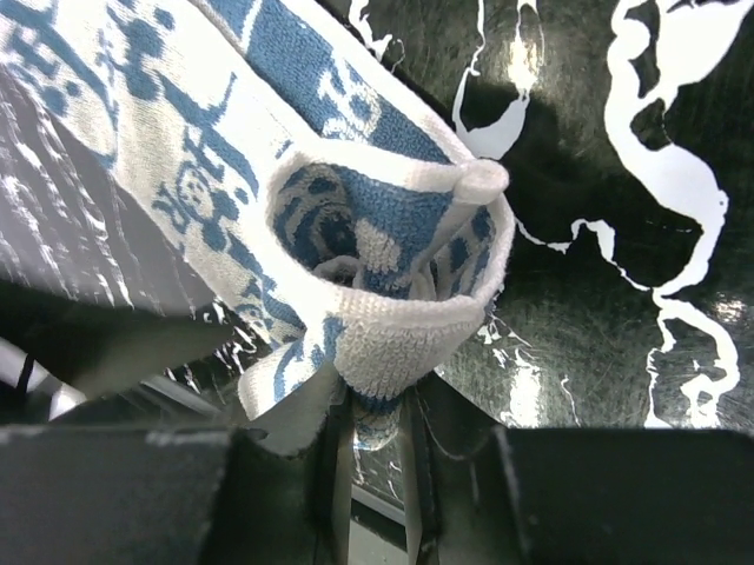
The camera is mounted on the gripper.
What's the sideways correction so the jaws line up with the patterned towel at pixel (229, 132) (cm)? 5.4 centimeters to the left
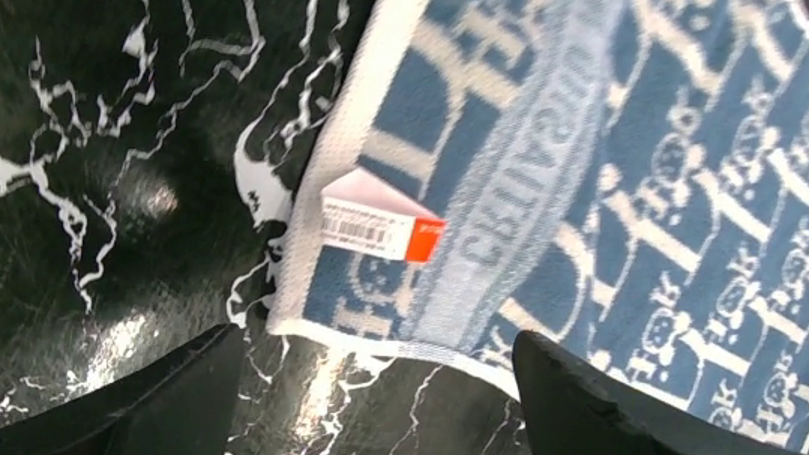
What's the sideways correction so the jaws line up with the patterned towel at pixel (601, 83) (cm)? 9.0 centimeters to the right
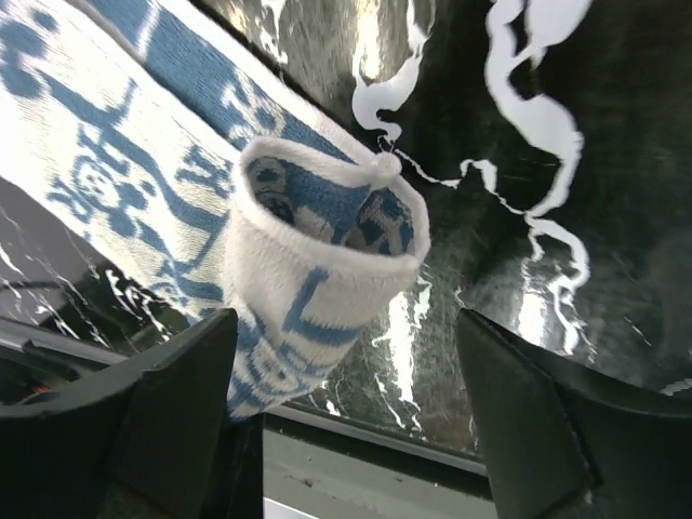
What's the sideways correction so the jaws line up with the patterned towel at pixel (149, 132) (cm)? 7.4 centimeters to the left
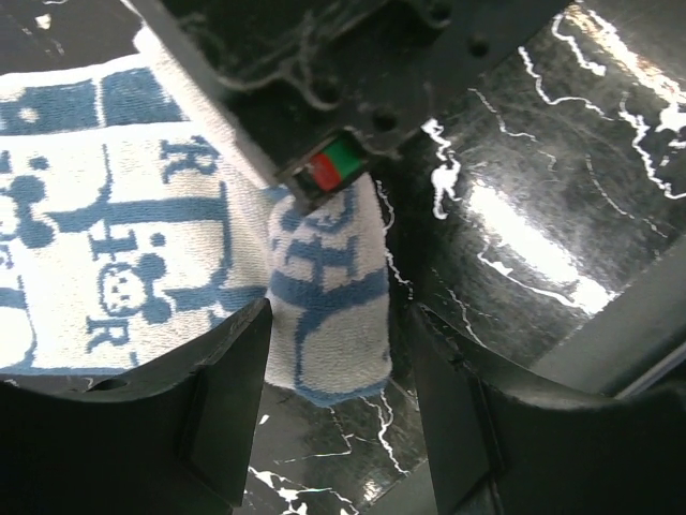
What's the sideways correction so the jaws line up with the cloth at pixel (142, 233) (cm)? 8.7 centimeters to the left
